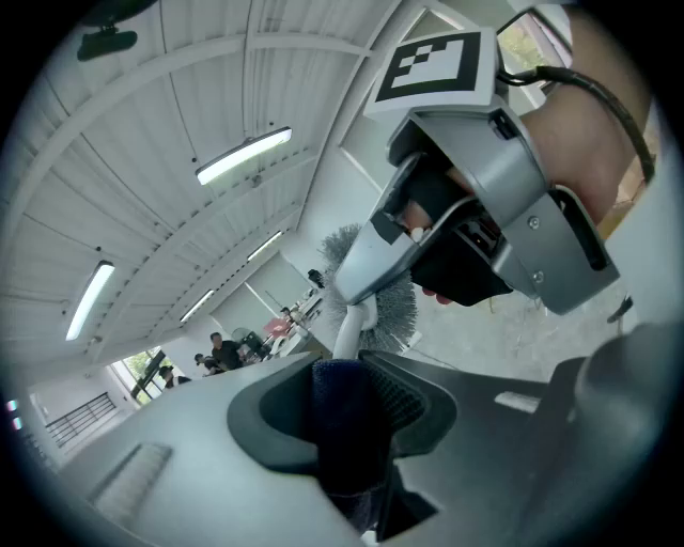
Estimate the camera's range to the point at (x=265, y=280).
4.21 metres
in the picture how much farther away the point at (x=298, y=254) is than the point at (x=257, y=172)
2.53 metres
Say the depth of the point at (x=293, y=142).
2.14 metres
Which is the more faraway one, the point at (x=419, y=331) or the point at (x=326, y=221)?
The point at (x=326, y=221)
